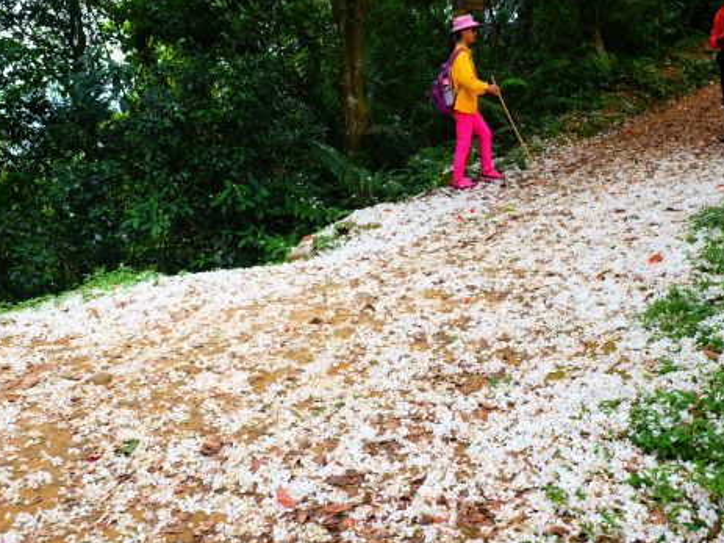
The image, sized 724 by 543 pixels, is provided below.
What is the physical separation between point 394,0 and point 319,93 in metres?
3.36

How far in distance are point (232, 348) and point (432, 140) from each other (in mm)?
8984

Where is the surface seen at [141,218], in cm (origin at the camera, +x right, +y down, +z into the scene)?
(-374, -90, 948)

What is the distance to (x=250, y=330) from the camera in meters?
6.32

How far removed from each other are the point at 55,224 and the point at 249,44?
17.1ft

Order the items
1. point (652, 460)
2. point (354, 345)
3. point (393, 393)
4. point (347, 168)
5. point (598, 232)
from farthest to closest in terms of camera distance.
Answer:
1. point (347, 168)
2. point (598, 232)
3. point (354, 345)
4. point (393, 393)
5. point (652, 460)

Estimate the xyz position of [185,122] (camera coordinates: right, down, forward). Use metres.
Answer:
(-3.12, -2.63, 9.84)

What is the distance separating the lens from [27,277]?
36.4 feet

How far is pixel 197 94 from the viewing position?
10.1 m

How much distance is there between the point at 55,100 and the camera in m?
11.1

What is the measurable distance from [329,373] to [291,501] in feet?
5.27

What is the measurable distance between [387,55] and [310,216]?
19.0ft

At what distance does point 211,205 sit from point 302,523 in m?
7.12

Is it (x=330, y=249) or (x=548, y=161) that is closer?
(x=330, y=249)

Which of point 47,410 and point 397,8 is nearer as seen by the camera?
point 47,410

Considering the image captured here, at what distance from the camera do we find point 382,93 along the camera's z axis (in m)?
13.5

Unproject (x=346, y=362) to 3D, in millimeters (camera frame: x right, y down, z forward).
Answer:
(-149, 886, 5392)

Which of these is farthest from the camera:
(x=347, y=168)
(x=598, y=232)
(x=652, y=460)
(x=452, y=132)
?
(x=452, y=132)

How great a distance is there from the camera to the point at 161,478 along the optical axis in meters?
4.17

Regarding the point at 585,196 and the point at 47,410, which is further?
the point at 585,196

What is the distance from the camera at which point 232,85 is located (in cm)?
992

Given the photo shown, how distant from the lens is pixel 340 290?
7.16m

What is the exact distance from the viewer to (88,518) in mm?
3872
